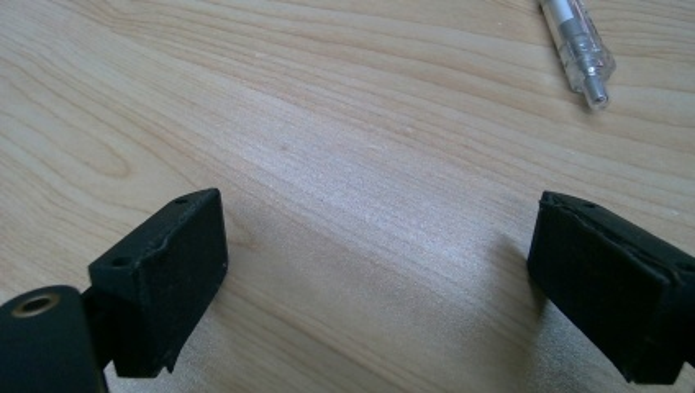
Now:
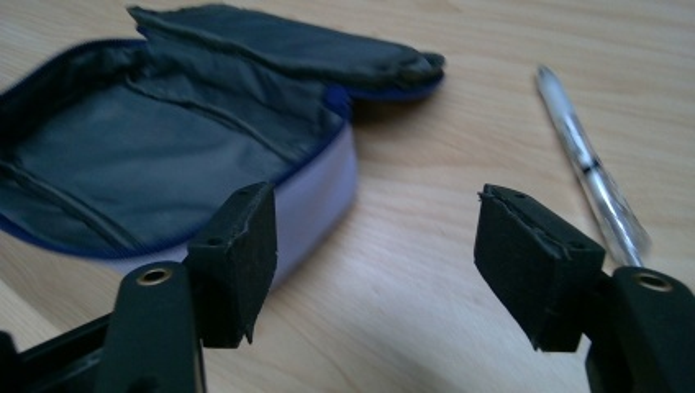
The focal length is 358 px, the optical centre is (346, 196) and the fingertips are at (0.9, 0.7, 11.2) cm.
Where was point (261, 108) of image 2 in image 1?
out of view
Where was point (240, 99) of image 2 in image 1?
out of view
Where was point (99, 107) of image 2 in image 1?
out of view
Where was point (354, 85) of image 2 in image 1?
out of view
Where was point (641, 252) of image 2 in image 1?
[604, 77]
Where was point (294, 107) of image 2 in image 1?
out of view
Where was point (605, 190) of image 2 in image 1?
[567, 6]
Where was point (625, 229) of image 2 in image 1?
[587, 48]
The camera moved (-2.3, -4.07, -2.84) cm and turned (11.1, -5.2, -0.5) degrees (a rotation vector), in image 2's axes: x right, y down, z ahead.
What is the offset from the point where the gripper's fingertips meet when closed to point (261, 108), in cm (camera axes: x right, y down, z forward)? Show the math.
In image 1: out of view, so can't triangulate
Depth by eye: about 21.8 cm
Right of the camera = (x - centre x) * depth / focal length = (261 - 346) * 21.8 / 358 = -5.2 cm
Down from the camera = (y - centre y) * depth / focal length = (108 - 196) * 21.8 / 358 = -5.4 cm
Offset = (right, down, depth) - fingertips = (-5.2, -5.4, 21.8) - (0.9, 0.7, 11.2) = (-6.1, -6.1, 10.6) cm
Between the fingers? no
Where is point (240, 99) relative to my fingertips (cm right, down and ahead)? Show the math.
In image 1: out of view, so can't triangulate
Depth by eye: about 22.4 cm
Right of the camera = (x - centre x) * depth / focal length = (240 - 346) * 22.4 / 358 = -6.6 cm
Down from the camera = (y - centre y) * depth / focal length = (99 - 196) * 22.4 / 358 = -6.1 cm
Offset = (right, down, depth) - fingertips = (-6.6, -6.1, 22.4) - (0.9, 0.7, 11.2) = (-7.5, -6.8, 11.2) cm
Between the fingers? no
